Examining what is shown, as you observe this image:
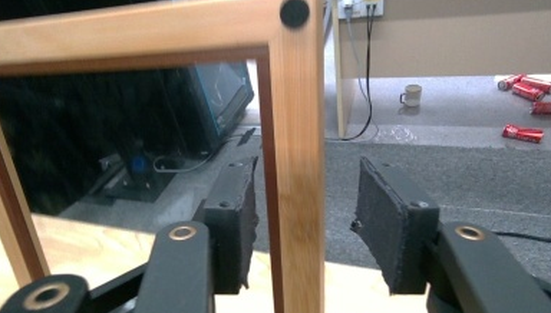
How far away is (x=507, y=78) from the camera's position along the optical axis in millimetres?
1730

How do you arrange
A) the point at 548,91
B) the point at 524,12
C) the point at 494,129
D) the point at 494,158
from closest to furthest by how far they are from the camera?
the point at 524,12 → the point at 494,158 → the point at 494,129 → the point at 548,91

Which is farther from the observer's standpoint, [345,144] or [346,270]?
[345,144]

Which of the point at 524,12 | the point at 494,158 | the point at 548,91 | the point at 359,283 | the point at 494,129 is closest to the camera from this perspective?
the point at 359,283

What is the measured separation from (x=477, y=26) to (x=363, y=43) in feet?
1.342

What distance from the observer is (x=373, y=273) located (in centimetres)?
31.7

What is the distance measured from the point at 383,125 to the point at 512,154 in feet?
1.894

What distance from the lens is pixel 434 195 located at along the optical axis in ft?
3.964

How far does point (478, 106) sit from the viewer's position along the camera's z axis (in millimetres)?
1609

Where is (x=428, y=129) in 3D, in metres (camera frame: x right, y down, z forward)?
(0.765, -0.133, 1.541)

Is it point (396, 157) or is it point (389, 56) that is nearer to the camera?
point (389, 56)

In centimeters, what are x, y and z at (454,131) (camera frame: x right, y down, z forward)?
(87.0, -12.2, 149.6)

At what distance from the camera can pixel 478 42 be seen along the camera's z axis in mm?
1171

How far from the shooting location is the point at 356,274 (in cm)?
32.0

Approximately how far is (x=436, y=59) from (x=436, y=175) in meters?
0.477

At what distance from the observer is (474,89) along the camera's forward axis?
1.741 m

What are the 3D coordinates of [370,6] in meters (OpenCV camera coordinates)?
(0.361, -0.566, 1.175)

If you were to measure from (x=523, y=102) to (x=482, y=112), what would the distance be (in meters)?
0.220

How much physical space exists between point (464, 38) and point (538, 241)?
0.766 m

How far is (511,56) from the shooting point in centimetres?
117.3

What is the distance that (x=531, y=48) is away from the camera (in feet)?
3.737

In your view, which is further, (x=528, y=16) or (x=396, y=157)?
(x=396, y=157)

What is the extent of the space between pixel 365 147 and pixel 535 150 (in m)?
0.708
